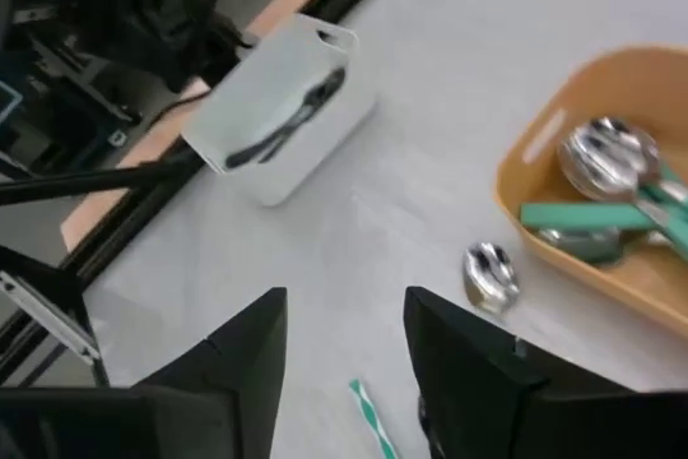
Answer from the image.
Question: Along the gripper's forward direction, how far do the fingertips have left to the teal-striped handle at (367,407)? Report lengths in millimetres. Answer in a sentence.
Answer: Looking down the gripper's axis, the fingertips are behind the teal-striped handle at (367,407) by 150 mm.

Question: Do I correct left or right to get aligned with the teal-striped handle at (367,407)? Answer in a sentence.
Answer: The lateral correction needed for the teal-striped handle at (367,407) is to the right.

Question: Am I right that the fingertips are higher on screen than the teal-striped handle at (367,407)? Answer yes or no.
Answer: Yes.

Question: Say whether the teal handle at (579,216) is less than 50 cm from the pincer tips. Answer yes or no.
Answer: Yes

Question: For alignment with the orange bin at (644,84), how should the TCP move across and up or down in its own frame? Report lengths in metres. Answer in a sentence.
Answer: The sideways and vertical offset from the gripper's axis to the orange bin at (644,84) is 0.21 m right and 0.05 m up.

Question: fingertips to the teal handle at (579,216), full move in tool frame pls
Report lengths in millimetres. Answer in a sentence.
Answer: Measured from the fingertips in the tool frame, the teal handle at (579,216) lies 177 mm right, 33 mm down and 170 mm forward.

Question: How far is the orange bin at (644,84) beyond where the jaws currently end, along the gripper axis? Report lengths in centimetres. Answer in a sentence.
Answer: The gripper's remaining advance to be level with the orange bin at (644,84) is 19 cm.

